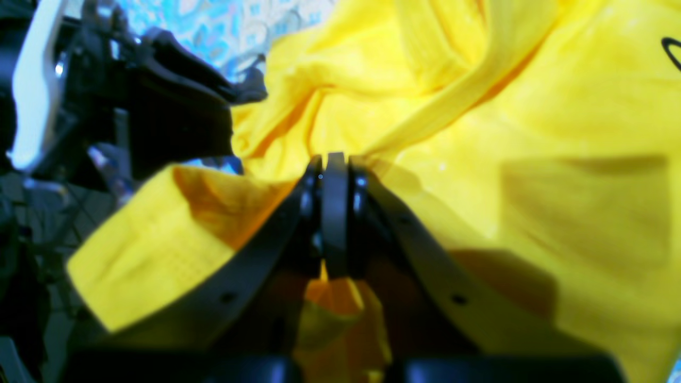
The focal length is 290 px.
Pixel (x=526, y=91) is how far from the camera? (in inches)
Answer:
5.1 in
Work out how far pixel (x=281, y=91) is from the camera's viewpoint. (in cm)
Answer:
17.9 cm
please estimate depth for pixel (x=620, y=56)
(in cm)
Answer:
12.3 cm
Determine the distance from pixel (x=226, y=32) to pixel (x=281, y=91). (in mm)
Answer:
99 mm
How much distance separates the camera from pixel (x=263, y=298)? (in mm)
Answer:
62 mm
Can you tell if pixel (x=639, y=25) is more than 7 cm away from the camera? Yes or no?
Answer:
yes
